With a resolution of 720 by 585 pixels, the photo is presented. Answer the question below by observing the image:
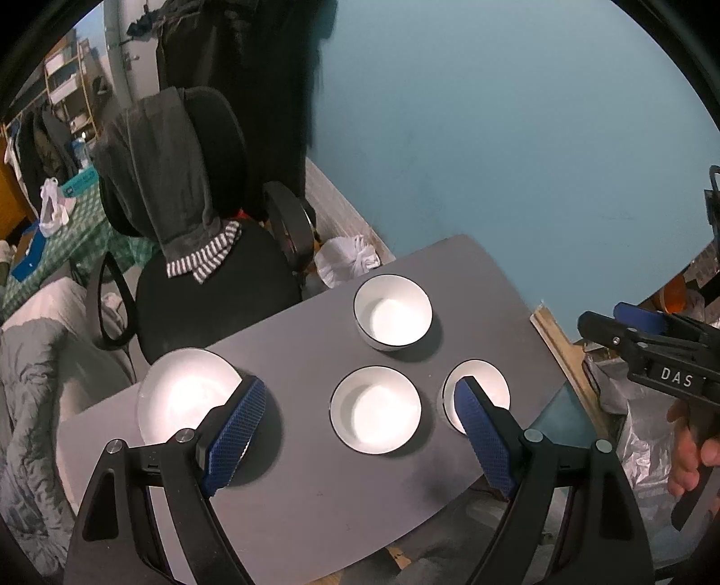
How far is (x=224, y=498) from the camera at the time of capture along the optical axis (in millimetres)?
266

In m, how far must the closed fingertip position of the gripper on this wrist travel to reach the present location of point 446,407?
0.242

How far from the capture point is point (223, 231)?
26.90 inches

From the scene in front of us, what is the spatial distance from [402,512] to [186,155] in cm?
84.7

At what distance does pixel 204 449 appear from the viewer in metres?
0.063

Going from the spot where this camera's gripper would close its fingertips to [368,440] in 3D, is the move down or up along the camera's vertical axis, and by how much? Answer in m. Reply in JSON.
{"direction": "down", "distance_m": 0.143}

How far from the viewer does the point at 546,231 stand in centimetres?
37.0

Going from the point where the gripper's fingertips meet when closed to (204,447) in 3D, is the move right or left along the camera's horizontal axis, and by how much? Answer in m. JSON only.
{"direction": "left", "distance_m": 0.045}

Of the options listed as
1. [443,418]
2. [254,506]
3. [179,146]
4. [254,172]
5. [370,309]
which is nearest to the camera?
[254,506]

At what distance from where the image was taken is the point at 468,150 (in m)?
0.428

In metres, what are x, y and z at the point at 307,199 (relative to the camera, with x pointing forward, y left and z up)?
(1.196, 0.232, 0.481)

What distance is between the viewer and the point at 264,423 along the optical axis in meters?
0.327

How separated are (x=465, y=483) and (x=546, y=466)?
13.81 inches

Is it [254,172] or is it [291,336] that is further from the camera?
[254,172]

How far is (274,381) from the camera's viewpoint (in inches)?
13.98

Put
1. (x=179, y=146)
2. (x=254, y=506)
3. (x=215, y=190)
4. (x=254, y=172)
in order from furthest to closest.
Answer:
(x=254, y=172)
(x=215, y=190)
(x=179, y=146)
(x=254, y=506)

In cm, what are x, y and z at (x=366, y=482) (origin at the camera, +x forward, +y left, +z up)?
(30.6, -1.1, -23.4)

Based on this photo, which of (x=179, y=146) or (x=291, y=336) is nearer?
(x=291, y=336)

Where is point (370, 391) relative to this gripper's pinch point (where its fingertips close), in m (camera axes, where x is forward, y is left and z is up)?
(0.231, -0.017, -0.084)

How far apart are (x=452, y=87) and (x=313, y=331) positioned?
497 mm

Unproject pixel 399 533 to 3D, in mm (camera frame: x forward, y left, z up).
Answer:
(272, -56, -308)

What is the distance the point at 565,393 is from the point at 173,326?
92.0cm

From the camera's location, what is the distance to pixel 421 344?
410mm

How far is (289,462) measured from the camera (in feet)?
1.009

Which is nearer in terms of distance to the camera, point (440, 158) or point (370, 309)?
point (370, 309)

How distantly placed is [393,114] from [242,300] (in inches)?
22.60

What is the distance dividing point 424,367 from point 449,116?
457mm
